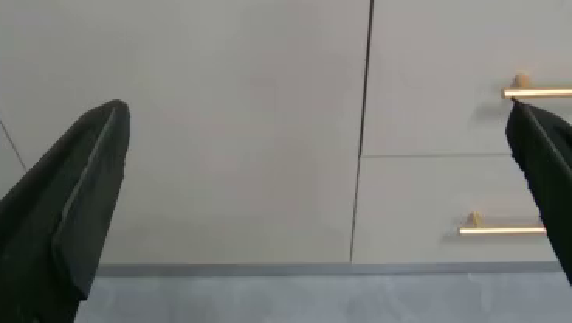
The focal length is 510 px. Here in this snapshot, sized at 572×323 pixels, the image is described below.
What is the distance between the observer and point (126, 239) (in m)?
0.780

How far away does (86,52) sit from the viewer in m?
0.517

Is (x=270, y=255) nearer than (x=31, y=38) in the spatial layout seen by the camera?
No

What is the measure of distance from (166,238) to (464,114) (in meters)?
0.461

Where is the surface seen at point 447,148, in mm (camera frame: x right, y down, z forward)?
(193, -16, 611)

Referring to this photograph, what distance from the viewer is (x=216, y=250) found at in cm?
79.4

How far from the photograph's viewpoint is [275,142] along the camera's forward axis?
614 millimetres

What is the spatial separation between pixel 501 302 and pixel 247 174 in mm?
480

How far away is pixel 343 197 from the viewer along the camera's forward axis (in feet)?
2.262

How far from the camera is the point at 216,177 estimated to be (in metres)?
0.663

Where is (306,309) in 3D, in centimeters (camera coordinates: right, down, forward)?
(3.3, 24.1, 85.0)

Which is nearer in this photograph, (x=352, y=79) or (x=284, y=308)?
(x=352, y=79)

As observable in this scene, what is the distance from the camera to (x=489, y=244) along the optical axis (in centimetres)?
76.5

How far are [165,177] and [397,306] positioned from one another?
0.436m

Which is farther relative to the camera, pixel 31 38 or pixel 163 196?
pixel 163 196

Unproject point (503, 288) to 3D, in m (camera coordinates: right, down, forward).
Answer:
(0.355, 0.206, 0.846)

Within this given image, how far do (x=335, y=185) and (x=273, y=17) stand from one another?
0.865 ft

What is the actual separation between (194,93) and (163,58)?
5.4cm

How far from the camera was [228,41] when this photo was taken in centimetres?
51.0

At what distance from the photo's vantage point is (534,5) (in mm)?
465

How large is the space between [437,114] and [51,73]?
424 mm
